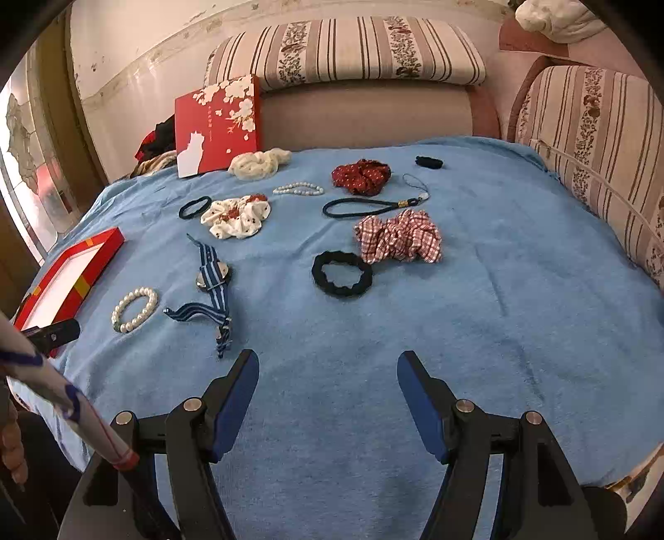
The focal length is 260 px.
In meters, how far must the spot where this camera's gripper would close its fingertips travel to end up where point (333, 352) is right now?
0.048

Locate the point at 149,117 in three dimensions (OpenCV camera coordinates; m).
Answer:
(-0.800, -0.753, 0.736)

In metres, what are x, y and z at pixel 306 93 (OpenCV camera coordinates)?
(-0.055, -0.476, 0.497)

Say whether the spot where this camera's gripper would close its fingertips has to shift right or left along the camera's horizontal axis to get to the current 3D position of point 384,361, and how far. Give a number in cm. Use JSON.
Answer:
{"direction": "right", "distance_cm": 3.7}

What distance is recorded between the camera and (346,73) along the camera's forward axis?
0.433 meters

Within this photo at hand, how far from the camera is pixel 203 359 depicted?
180 mm

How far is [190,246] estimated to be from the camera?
0.305 metres

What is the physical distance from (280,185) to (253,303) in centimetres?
24.6

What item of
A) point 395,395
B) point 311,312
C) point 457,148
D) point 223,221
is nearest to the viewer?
point 395,395

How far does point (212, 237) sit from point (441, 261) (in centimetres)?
27.9

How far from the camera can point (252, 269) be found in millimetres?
255

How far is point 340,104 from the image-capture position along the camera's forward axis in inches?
19.91

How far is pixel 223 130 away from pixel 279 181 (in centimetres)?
25.8

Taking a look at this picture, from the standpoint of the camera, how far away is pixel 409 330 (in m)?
0.180

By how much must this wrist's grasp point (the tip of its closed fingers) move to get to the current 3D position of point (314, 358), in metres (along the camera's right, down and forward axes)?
(-0.011, 0.014, 0.044)

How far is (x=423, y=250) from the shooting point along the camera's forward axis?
0.216m

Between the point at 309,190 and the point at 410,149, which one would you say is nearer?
the point at 309,190

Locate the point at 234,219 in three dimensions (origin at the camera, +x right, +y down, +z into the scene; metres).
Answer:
(-0.122, -0.087, 0.308)

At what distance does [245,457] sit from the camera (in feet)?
0.413

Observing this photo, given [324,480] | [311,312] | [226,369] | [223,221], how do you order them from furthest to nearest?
[223,221] → [311,312] → [226,369] → [324,480]

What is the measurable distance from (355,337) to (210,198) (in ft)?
1.053

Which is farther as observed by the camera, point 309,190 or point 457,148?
point 457,148

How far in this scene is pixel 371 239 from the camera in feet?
0.727

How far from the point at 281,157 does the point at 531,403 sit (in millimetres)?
519

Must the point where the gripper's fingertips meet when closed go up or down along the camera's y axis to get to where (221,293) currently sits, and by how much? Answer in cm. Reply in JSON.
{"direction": "up", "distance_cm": 2.9}

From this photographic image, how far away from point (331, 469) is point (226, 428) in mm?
84

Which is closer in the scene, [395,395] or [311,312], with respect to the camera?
[395,395]
